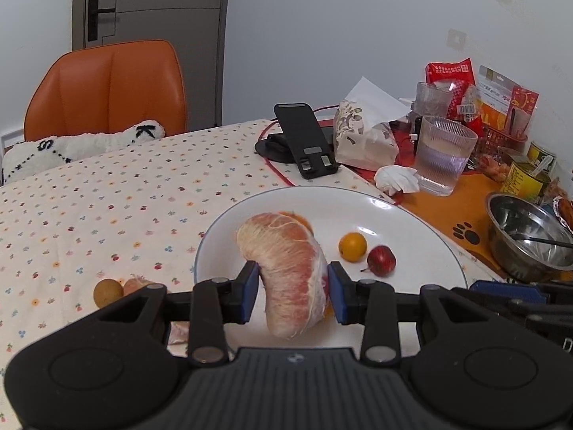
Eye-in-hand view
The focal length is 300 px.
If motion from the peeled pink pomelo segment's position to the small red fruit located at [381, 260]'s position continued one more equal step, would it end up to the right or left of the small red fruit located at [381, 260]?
Right

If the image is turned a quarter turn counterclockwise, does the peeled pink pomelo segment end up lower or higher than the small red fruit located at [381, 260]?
Lower

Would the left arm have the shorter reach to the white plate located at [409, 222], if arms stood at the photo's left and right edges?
No

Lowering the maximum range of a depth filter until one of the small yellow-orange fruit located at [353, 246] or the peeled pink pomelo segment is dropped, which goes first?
The small yellow-orange fruit

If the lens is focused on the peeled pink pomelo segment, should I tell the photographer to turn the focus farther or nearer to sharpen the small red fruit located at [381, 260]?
Farther

